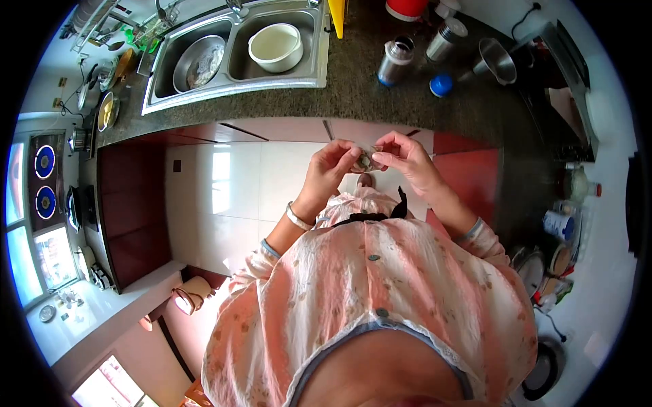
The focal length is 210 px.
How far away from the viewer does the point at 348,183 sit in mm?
1360

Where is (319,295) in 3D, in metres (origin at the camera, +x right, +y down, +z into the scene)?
(-0.007, 0.097, 0.208)

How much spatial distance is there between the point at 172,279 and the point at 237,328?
1879 mm

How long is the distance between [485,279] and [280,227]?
31.9 cm

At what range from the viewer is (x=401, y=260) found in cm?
23.7

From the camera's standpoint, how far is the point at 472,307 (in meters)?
0.160

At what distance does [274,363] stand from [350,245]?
203mm

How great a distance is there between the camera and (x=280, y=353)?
0.505 ft

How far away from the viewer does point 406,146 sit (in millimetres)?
317

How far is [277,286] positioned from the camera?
23.3cm

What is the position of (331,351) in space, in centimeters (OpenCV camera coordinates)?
(0.5, 12.8, 14.9)

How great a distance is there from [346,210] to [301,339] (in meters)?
0.326

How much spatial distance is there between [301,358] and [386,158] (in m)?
0.295

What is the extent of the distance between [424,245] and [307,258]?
157 millimetres

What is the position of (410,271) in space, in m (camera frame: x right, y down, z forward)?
(0.098, 0.078, 0.219)

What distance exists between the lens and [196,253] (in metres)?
1.577

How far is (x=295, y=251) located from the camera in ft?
0.952

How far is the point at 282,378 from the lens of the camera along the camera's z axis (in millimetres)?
130
